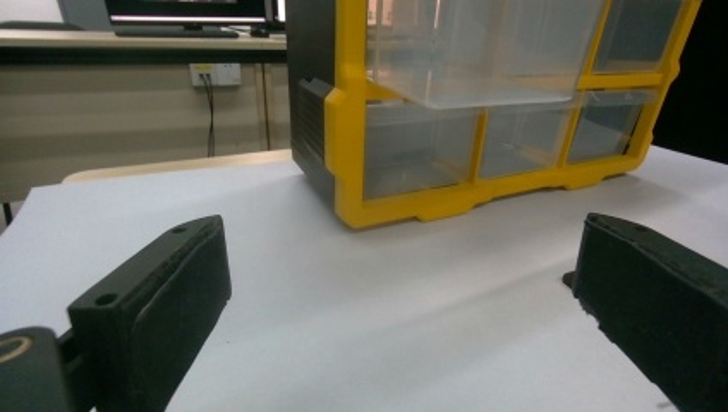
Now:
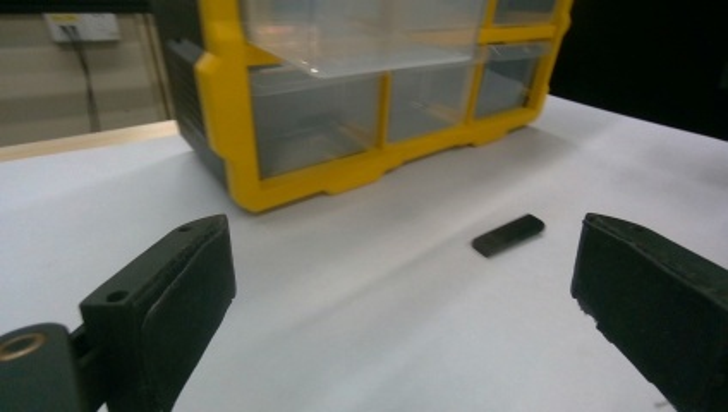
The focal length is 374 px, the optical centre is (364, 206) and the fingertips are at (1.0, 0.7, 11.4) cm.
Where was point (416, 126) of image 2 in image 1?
[507, 165]
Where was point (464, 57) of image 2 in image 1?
[564, 98]
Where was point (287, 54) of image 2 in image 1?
[403, 90]
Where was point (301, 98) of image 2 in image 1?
[399, 135]
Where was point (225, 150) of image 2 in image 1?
[338, 170]
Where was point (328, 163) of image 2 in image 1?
[422, 192]
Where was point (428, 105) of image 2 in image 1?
[520, 147]
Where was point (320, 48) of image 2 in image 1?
[433, 86]
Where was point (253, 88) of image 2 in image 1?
[368, 119]
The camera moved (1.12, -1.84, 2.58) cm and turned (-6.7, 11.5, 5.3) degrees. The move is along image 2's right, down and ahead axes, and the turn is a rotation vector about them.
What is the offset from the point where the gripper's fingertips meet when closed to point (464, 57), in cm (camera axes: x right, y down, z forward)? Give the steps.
Same point in image 1: (564, 98)
Lens distortion: small
Corrected for the turn = (564, 98) rotated by (6.7, -11.5, -5.3) degrees = (470, 45)
Disparity in y = 45 - 57 = -12 px
Pixels from centre = 45 - 206 = -161 px
Depth = (focal length × move down - pixels from centre × move ahead) / disparity = (374 × (-1.84) - (-161) × 2.58) / (-12) = (-688.16 - (-415.38)) / (-12) = -272.78 / (-12) = 22.7 cm
Right of the camera = (x - centre x) × depth / focal length = (464 - 364) × 22.7 / 374 = 6.1 cm
Down from the camera = (y - centre y) × depth / focal length = (57 - 206) × 22.7 / 374 = -9.0 cm
Offset = (right, down, depth) - fingertips = (6.1, -9.0, 22.7) - (1.0, 0.7, 11.4) = (5.1, -9.7, 11.3) cm
Between the fingers? no
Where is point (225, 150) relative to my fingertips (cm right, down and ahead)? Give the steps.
Same point in image 1: (338, 170)
Lens distortion: small
Corrected for the turn = (338, 170) rotated by (6.7, -11.5, -5.3) degrees = (254, 129)
Disparity in x = 254 - 225 = 29 px
Pixels from centre = 254 - 364 = -110 px
Depth = (focal length × move right - pixels from centre × move ahead) / disparity = (374 × 1.12 - (-110) × 2.58) / 29 = (418.88 - (-283.8)) / 29 = 702.68 / 29 = 24.2 cm
Right of the camera = (x - centre x) × depth / focal length = (225 - 364) × 24.2 / 374 = -9.0 cm
Down from the camera = (y - centre y) × depth / focal length = (150 - 206) × 24.2 / 374 = -3.6 cm
Offset = (right, down, depth) - fingertips = (-9.0, -3.6, 24.2) - (1.0, 0.7, 11.4) = (-10.0, -4.3, 12.8) cm
Between the fingers? no
